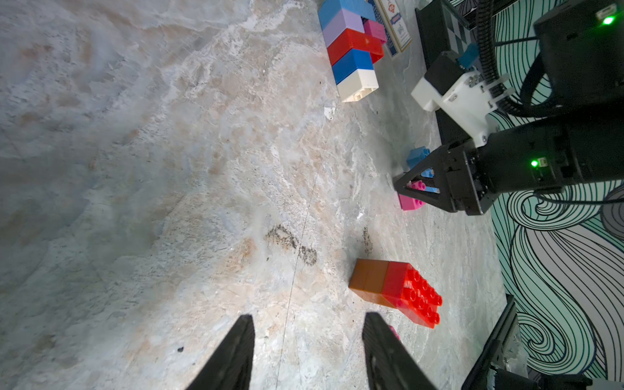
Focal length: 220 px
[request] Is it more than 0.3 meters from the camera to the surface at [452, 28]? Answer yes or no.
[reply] Yes.
